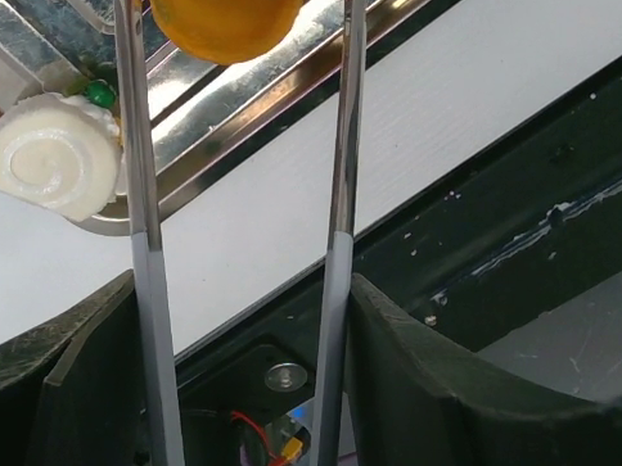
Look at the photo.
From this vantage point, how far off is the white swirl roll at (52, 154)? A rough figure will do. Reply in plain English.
I'd say 24 cm.
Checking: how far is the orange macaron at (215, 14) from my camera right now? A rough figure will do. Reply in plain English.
That's 21 cm.
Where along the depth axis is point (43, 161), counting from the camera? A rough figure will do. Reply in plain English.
Somewhere near 24 cm.
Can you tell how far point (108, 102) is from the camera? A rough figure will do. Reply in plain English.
It's 25 cm away.
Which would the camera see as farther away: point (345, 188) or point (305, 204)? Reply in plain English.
The farther one is point (305, 204).
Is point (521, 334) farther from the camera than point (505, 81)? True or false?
true
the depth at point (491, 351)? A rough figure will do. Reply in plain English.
Close to 41 cm.
